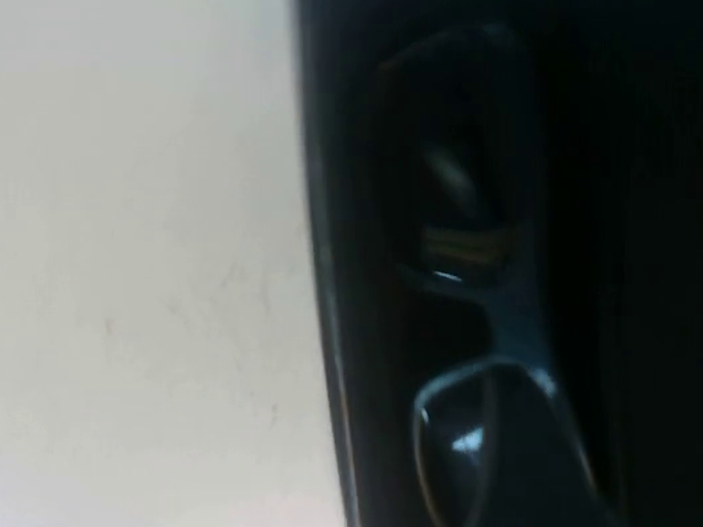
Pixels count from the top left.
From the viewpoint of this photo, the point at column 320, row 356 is 21.0 centimeters away.
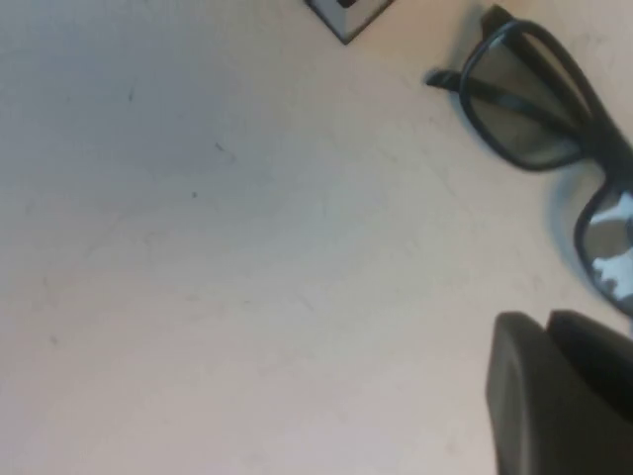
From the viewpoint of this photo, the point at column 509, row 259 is 27.5 centimeters away.
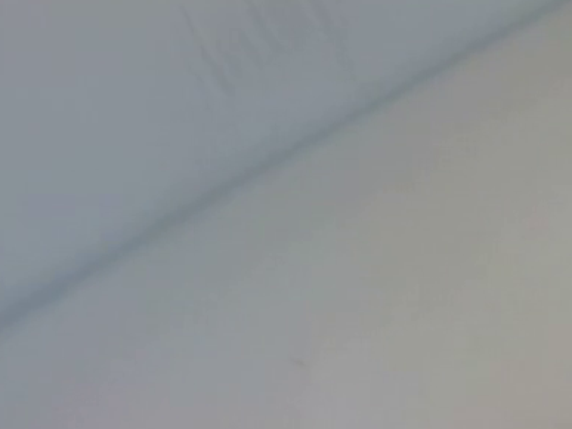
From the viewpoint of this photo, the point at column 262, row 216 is 80.1 centimeters away.
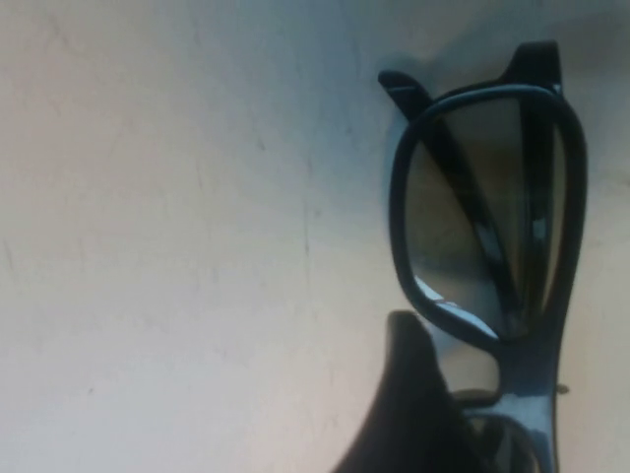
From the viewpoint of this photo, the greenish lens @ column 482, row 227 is 15.6 centimeters away.
